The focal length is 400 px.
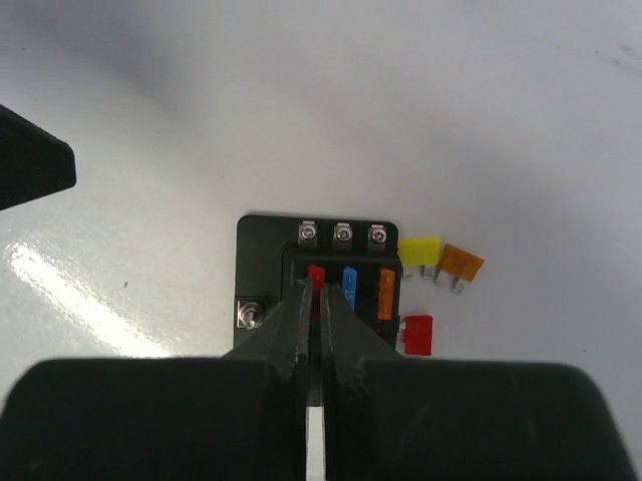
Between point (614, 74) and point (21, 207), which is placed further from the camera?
point (614, 74)

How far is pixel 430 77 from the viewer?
0.565 feet

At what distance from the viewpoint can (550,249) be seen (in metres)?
0.187

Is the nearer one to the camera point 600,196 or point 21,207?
point 21,207

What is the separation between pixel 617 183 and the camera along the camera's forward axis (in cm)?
18.7

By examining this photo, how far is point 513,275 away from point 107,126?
19.1cm

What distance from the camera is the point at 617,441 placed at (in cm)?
3.0

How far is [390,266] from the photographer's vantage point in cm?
15.9

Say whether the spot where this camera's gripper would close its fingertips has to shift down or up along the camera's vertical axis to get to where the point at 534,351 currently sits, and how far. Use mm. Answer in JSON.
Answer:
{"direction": "down", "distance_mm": 35}

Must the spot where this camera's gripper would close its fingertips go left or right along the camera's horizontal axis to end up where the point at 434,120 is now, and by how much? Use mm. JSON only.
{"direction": "right", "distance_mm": 55}

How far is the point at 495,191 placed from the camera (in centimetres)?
18.1

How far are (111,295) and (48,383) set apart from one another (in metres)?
0.153

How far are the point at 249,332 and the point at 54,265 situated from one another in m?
0.087

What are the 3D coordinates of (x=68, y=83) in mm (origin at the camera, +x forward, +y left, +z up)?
(157, 103, 64)

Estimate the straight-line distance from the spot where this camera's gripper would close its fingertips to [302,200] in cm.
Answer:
4.3

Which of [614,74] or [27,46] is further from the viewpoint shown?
[614,74]

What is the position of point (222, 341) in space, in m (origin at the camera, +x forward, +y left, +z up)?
(0.175, 0.045, -0.044)

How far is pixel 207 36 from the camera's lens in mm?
161

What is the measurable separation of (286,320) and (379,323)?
0.067 metres

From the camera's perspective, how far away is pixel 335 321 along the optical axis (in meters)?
0.101

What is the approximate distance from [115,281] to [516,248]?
7.13 inches

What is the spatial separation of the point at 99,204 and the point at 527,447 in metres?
0.176

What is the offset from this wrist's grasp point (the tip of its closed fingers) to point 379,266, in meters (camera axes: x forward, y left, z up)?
(0.009, -0.028, 0.009)

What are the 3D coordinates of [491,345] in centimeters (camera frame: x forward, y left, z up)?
(18.9, -8.1, -4.9)

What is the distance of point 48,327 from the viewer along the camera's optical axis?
16.7 cm
